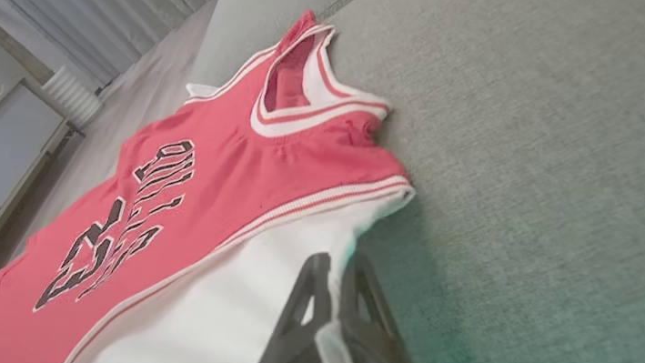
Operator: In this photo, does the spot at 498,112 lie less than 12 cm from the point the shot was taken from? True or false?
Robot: False
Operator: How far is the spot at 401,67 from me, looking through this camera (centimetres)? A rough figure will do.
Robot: 25
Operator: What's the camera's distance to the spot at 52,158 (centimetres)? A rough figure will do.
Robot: 314
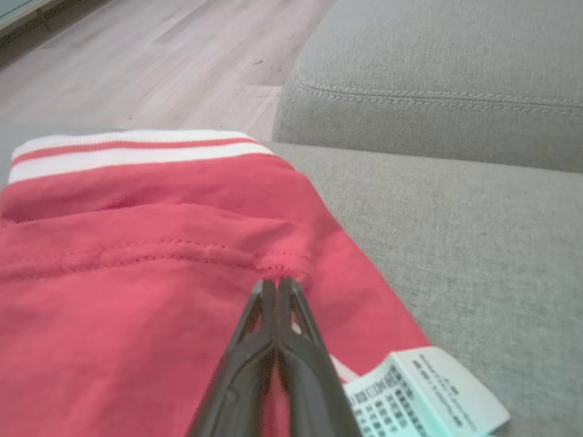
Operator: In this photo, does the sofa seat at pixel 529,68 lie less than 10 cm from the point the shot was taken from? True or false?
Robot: False
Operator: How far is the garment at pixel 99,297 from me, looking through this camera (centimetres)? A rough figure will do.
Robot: 9
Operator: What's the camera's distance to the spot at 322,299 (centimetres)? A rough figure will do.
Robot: 11
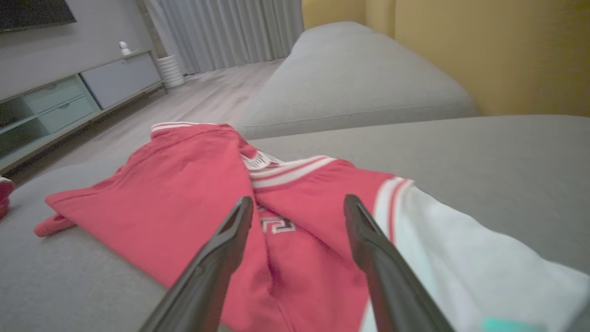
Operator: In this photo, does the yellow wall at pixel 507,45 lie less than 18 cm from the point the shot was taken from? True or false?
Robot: False
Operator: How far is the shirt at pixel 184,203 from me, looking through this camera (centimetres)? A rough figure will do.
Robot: 21
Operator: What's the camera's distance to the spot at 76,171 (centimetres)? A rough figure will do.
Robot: 41
